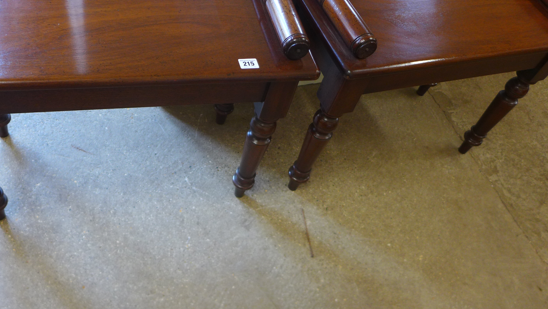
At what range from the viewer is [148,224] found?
141 cm

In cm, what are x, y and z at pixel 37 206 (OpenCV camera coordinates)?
(-69, 15, 137)

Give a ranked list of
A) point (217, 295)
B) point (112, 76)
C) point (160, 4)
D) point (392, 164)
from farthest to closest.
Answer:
point (392, 164) > point (217, 295) > point (160, 4) > point (112, 76)

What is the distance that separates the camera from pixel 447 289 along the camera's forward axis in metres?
1.48

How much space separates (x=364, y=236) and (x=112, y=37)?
96cm

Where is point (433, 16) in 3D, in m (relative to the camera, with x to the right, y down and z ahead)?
(0.41, -0.36, 1.29)

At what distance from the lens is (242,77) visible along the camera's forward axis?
0.99 metres

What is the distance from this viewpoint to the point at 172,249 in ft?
4.51

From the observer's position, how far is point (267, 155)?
1659 mm

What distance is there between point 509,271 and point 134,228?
3.75 feet

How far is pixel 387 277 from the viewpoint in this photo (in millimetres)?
1463

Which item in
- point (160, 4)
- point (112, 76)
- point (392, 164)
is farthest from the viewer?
point (392, 164)

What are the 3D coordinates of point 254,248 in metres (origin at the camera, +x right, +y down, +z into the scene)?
(-0.06, 0.27, 1.43)

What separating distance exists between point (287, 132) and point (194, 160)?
1.18 ft

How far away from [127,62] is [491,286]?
124cm

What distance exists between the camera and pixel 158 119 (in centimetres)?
166

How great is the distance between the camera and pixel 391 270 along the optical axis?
1481 millimetres

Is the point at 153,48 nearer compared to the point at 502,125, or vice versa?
the point at 153,48

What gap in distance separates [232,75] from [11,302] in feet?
2.68

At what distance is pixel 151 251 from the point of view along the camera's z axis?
136 centimetres

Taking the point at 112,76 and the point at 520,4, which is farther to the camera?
the point at 520,4

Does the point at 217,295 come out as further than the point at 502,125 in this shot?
No

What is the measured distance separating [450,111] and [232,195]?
100cm
